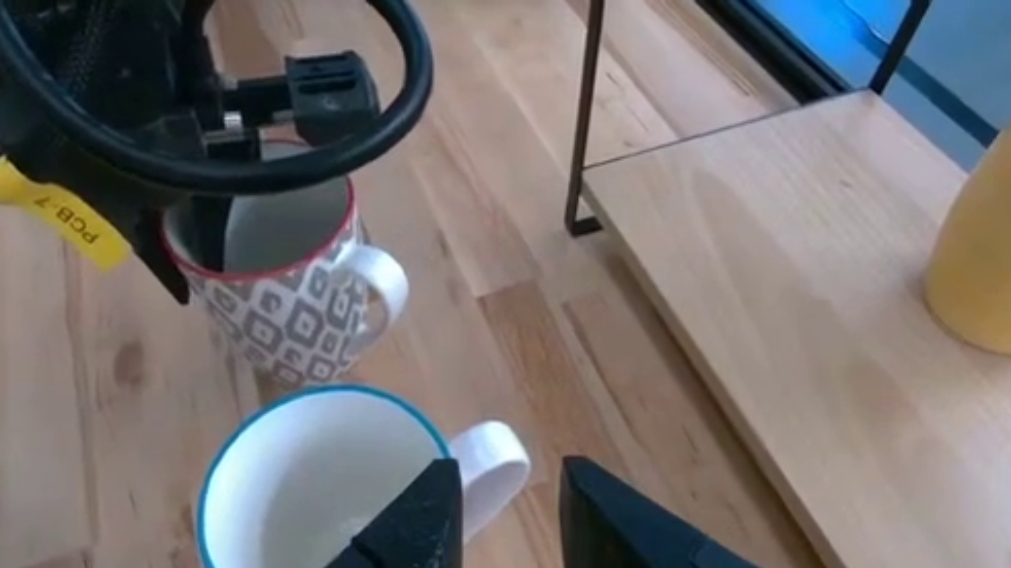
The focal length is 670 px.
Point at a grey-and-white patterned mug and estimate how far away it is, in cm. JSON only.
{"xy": [301, 274], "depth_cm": 26.4}
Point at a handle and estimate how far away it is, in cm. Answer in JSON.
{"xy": [489, 451], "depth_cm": 23.5}
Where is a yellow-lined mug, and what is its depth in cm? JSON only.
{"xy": [1009, 274], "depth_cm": 26.5}
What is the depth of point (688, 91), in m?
0.479
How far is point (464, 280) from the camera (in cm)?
39.7
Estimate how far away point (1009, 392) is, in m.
0.291
